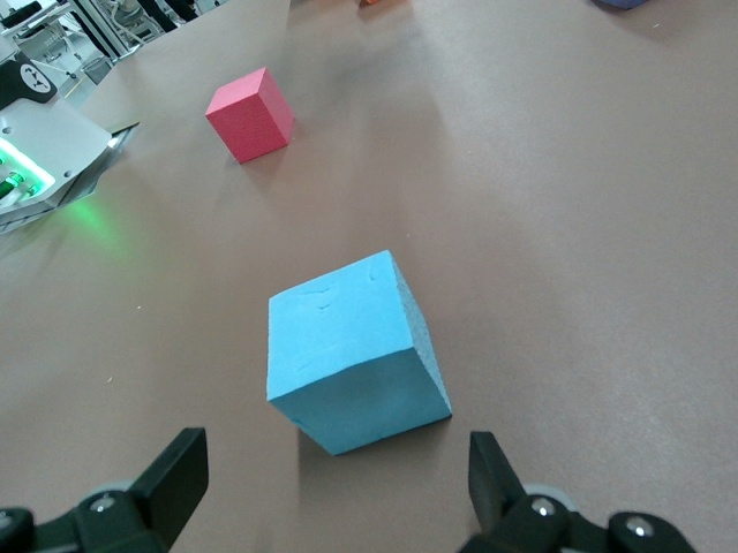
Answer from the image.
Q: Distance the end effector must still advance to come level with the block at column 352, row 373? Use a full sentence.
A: For the fingertips to be even with the block at column 352, row 373, the arm must advance 1.0 cm.
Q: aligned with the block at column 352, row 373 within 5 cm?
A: yep
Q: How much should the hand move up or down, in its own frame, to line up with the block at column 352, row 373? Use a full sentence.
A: The up/down move of the end effector in its own frame that lines it up with the block at column 352, row 373 is 2.2 cm up.
